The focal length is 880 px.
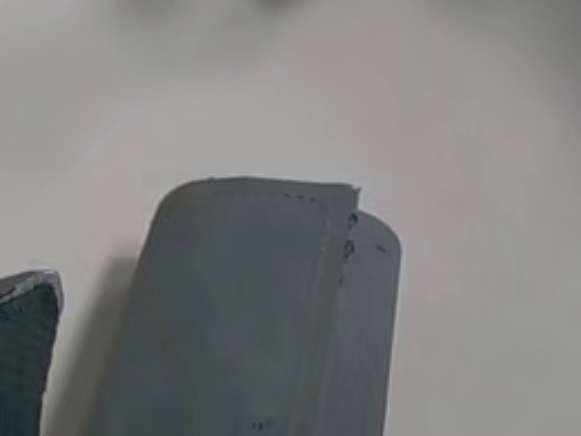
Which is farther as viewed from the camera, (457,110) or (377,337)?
(457,110)

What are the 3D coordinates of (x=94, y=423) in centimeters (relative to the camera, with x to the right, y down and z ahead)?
(-4.1, 4.3, 18.3)

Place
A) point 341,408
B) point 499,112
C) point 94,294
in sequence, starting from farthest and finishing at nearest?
point 499,112
point 94,294
point 341,408

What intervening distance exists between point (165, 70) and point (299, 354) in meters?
0.15

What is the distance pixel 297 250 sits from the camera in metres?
0.20

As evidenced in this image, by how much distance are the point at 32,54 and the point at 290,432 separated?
18.6 centimetres

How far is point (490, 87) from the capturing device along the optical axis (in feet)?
0.97

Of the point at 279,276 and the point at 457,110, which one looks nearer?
the point at 279,276

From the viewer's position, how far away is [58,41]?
0.31m

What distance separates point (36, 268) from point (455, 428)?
11.9 cm

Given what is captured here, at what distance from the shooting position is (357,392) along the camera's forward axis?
187 millimetres

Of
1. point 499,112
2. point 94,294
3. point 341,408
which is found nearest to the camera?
point 341,408

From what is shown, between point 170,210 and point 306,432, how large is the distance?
69 millimetres

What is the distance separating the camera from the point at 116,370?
0.622ft

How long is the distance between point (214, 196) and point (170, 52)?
0.11 meters

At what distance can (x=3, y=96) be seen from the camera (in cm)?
28.7

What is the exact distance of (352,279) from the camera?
199 millimetres

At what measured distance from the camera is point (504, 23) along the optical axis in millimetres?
320

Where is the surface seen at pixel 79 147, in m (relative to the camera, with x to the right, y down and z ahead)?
(-0.065, -0.022, 0.272)

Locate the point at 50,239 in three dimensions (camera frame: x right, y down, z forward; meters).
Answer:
(-0.068, 0.006, 0.248)

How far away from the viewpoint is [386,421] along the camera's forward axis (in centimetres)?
21.5

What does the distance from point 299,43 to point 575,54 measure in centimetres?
9.7
